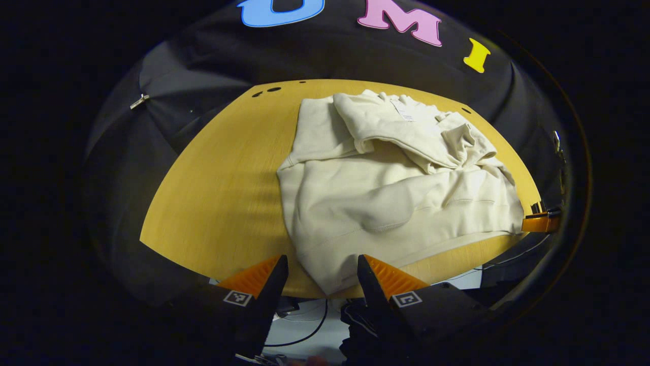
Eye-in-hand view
Say the depth of point [316, 139]. Answer: about 25.4 cm
Depth-wise, which is further back, point [236, 218] or point [308, 95]? Answer: point [308, 95]
Which is more close to camera, point [456, 249] or point [292, 66]? Answer: point [456, 249]
the depth at point [357, 212]? Answer: about 16.2 cm
